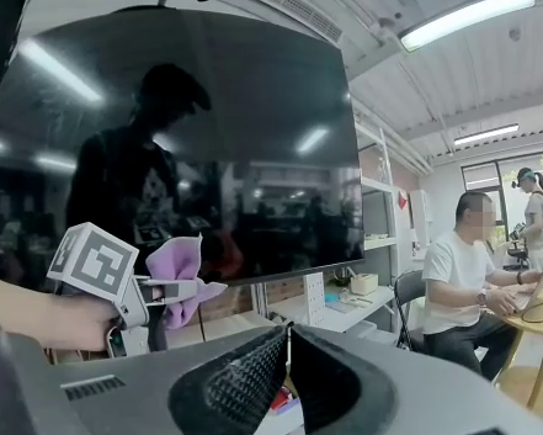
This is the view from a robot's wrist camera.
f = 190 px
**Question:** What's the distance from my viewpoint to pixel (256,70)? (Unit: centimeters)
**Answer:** 39.8 centimeters

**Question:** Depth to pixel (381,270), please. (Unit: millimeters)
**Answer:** 1536 millimeters

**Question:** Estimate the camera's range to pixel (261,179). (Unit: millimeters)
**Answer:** 383 millimeters

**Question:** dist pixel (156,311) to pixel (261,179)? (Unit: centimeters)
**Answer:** 29.7 centimeters

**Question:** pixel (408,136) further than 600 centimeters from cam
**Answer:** no

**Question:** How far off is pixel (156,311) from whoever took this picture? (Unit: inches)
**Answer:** 8.4 inches

